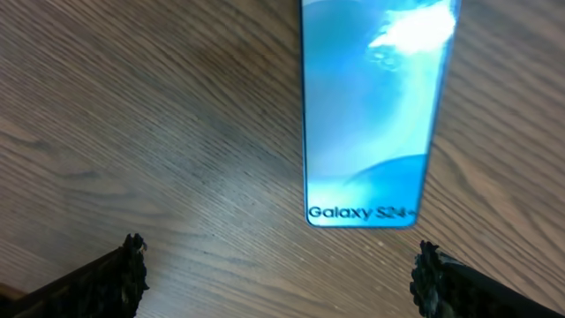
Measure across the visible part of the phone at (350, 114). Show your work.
Actual span ≈ 7.5 cm
Edge pixels: (303, 114), (436, 114)
Span in the image = 436 − 303 = 133 px
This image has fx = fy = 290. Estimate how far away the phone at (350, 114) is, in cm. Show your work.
Distance = focal length × actual span ÷ span in the image = 290 × 7.5 ÷ 133 = 16.4 cm
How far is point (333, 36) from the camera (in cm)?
14.9
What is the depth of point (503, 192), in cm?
18.9
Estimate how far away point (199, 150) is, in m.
0.195
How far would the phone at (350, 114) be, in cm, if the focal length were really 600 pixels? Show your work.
Distance = focal length × actual span ÷ span in the image = 600 × 7.5 ÷ 133 = 33.8 cm
